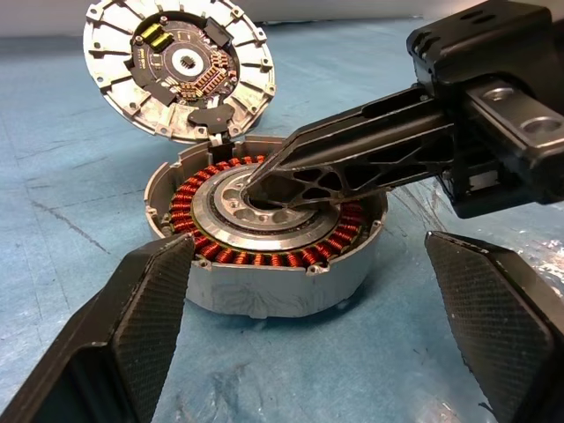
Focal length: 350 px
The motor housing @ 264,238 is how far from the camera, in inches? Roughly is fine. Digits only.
5
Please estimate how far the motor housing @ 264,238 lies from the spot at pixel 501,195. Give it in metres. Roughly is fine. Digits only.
0.08
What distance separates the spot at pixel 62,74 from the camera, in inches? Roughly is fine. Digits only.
13
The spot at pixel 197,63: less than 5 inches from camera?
no
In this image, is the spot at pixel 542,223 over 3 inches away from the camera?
yes
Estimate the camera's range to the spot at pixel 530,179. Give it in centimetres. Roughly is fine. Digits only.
7
